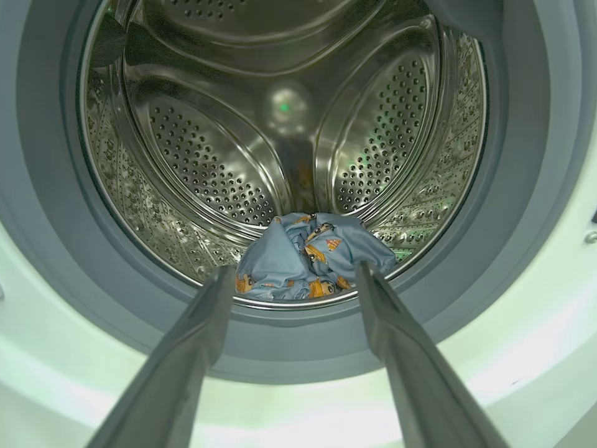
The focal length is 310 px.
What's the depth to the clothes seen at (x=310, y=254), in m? 0.361 m
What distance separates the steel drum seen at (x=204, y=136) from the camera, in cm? 44.5 cm
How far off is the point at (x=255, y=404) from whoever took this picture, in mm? 256 mm
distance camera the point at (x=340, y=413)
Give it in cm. 27.0 cm
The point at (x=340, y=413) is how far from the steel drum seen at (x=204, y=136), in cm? 38.6 cm
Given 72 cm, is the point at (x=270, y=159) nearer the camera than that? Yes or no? yes
